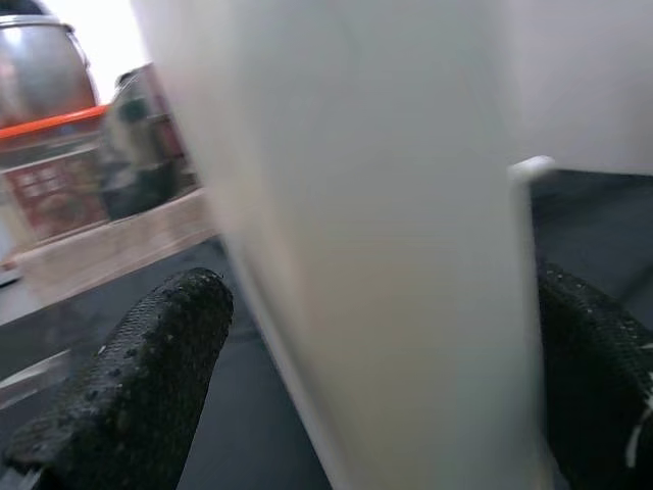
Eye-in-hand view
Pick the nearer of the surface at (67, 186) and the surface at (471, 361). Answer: the surface at (471, 361)
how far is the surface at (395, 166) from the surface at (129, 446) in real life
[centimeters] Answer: 5.3cm
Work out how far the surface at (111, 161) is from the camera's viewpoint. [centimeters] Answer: 104.8cm
